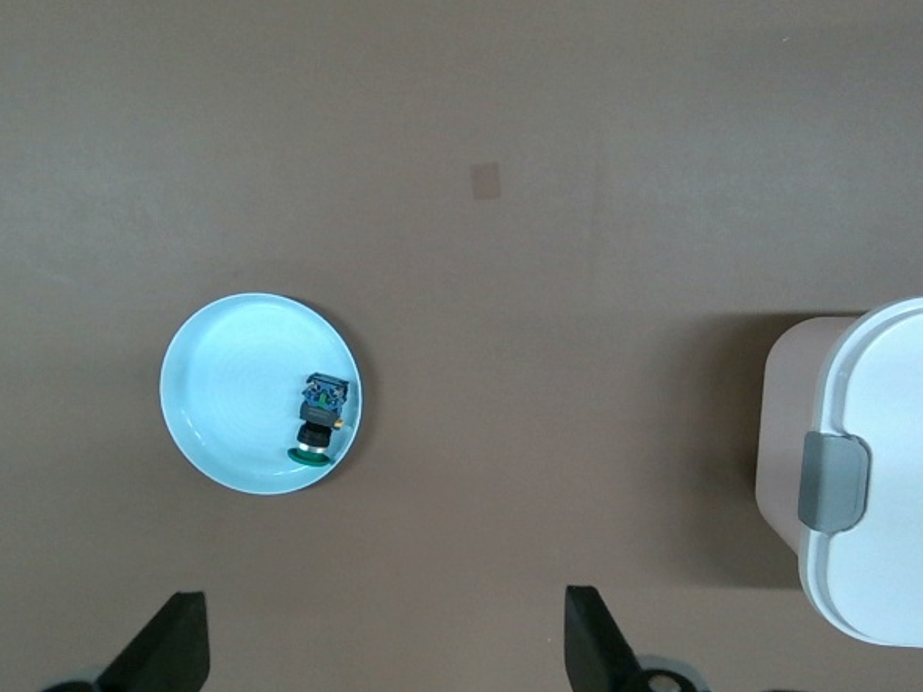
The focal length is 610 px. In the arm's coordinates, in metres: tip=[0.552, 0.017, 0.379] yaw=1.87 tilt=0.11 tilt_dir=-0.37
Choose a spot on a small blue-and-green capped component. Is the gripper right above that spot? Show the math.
Small blue-and-green capped component: at (324, 414)
Spot straight below the gripper: (446, 364)
Error right in the picture: about -0.105 m
Error up in the picture: about -0.038 m
Picture right, in the arm's axes = (cos(yaw), sin(yaw)) = (cos(1.87), sin(1.87)) = (-0.295, 0.956)
Picture up, in the arm's axes = (-sin(yaw), cos(yaw)) = (-0.956, -0.295)
Move = error right * picture right + error up * picture up = -0.105 * (-0.295, 0.956) + (-0.038) * (-0.956, -0.295) = (0.067, -0.089) m
New position = tip + move = (0.552, 0.017) + (0.067, -0.089) = (0.619, -0.072) m
Distance to move = sqrt(0.067^2 + (-0.089)^2) = 0.111 m
Lined up (within 0.02 m)? 0.111 >= 0.02, so no
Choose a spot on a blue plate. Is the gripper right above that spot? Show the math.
Blue plate: at (227, 388)
Spot straight below the gripper: (446, 364)
Error right in the picture: about -0.203 m
Error up in the picture: about -0.020 m
Picture right, in the arm's axes = (cos(yaw), sin(yaw)) = (cos(1.87), sin(1.87)) = (-0.295, 0.956)
Picture up, in the arm's axes = (-sin(yaw), cos(yaw)) = (-0.956, -0.295)
Move = error right * picture right + error up * picture up = -0.203 * (-0.295, 0.956) + (-0.020) * (-0.956, -0.295) = (0.079, -0.188) m
New position = tip + move = (0.552, 0.017) + (0.079, -0.188) = (0.631, -0.171) m
Distance to move = sqrt(0.079^2 + (-0.188)^2) = 0.204 m
Lined up (within 0.02 m)? 0.204 >= 0.02, so no
